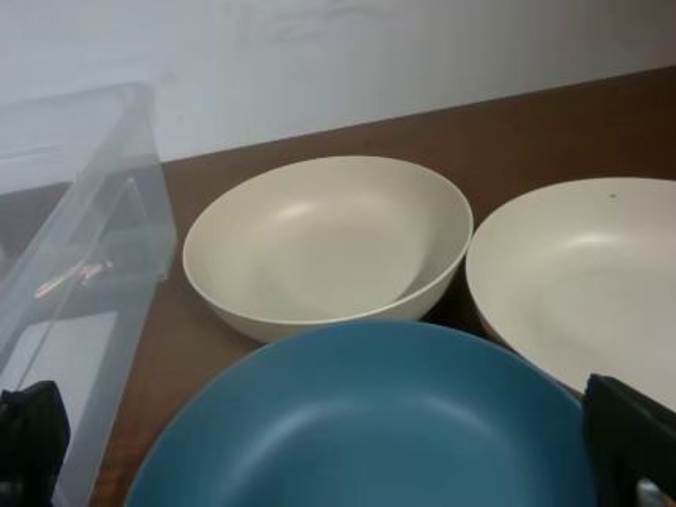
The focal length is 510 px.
(1) What left-right shift would put the TCP in line with the blue bowl seen at [376, 413]? [centimetres] Count right as positive.
Solution: +3.4
(2) side-to-side offset of the white bowl seen at [327, 245] from fingertips
[centimetres] Use signs: + is right.
Solution: +1.1
(3) From the fingertips, how far forward (along the gripper axis) is the white bowl seen at [327, 245]? [centimetres]
Solution: 30.5
(4) How far ahead of the fingertips is the blue bowl seen at [376, 413], measured along the gripper's pointing direction? [centimetres]
Solution: 13.5
